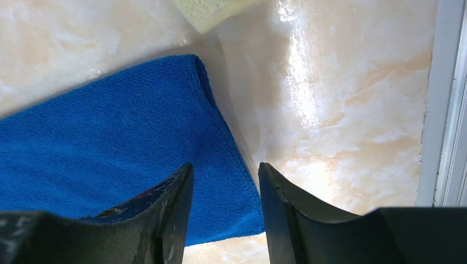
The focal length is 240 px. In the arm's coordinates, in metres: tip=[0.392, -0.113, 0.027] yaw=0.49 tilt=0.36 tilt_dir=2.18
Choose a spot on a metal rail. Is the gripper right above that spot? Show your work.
Metal rail: pixel (445, 110)
Going straight down, the gripper lands at: (227, 161)
Error right in the image ≈ 0.125 m
Error up in the image ≈ 0.037 m
Image right, in the arm's axes = (cos(yaw), sin(yaw)) = (cos(0.49), sin(0.49)) = (0.882, 0.471)
Image up, in the arm's axes = (-sin(yaw), cos(yaw)) = (-0.471, 0.882)
Move = error right × image right + error up × image up = 0.125 × (0.882, 0.471) + 0.037 × (-0.471, 0.882) = (0.093, 0.092) m
New position = tip + move = (0.392, -0.113) + (0.093, 0.092) = (0.485, -0.021) m
Distance to move = √(0.093² + 0.092²) = 0.131 m
Lined up (within 0.02 m)? 0.131 ≥ 0.02, so no
